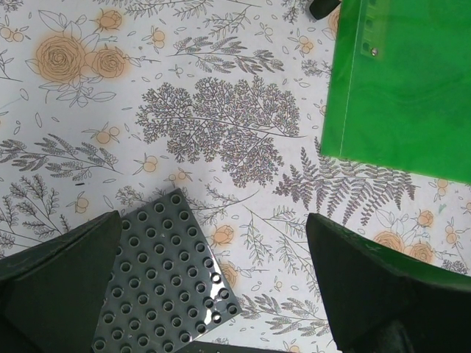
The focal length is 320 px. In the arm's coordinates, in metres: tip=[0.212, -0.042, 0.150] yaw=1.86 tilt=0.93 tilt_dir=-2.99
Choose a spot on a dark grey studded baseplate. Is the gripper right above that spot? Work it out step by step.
Dark grey studded baseplate: pixel (171, 301)
Going straight down, the gripper lands at: (187, 206)
Gap right in the picture ≈ -0.014 m
Gap up in the picture ≈ -0.082 m
Picture right, in the arm's axes = (cos(yaw), sin(yaw)) = (cos(1.86), sin(1.86)) = (-0.285, 0.958)
Picture up, in the arm's axes = (-sin(yaw), cos(yaw)) = (-0.958, -0.285)
Move = gap right × picture right + gap up × picture up = -0.014 × (-0.285, 0.958) + (-0.082) × (-0.958, -0.285) = (0.083, 0.010) m
Goal = tip + move = (0.212, -0.042) + (0.083, 0.010) = (0.295, -0.032) m
Distance to move = √(0.083² + 0.010²) = 0.084 m
Lined up (within 0.02 m)? 0.084 ≥ 0.02, so no
